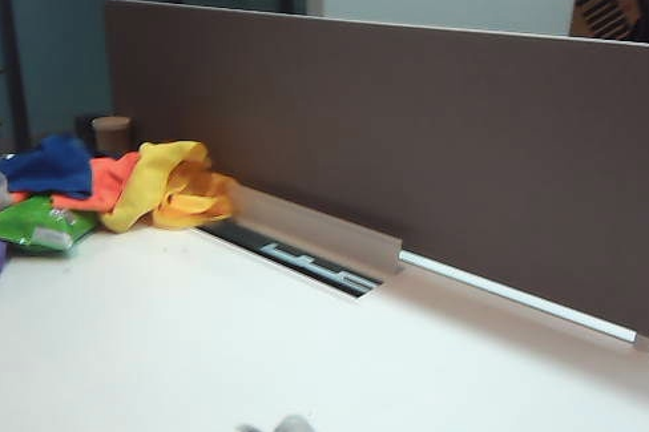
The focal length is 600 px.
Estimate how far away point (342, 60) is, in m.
0.871
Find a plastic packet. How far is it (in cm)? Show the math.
Pixel: (35, 227)
Edge pixels: (26, 250), (44, 196)
Size in pixels = sqrt((44 - 26)^2 + (250 - 196)^2) = 57 px
Physical size: about 9.1 cm
Depth = focal length * physical size / size in pixels = 600 * 9.1 / 57 = 95.8 cm
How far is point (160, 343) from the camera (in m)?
0.702
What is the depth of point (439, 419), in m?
0.594
